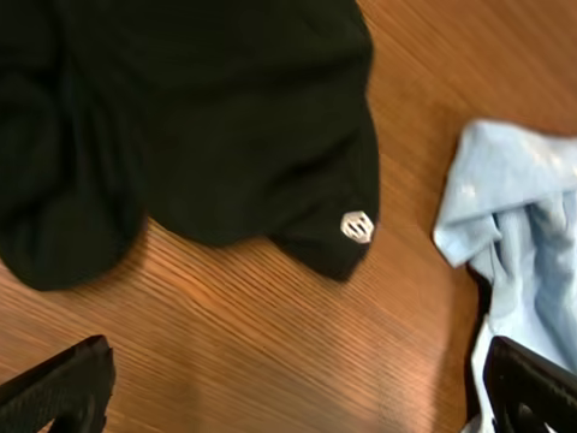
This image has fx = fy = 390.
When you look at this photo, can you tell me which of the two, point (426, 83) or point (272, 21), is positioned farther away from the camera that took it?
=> Looks like point (426, 83).
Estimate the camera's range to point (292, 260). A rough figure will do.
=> Around 22 centimetres.
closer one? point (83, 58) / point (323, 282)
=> Closer: point (83, 58)
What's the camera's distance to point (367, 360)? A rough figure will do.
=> It's 23 centimetres away.
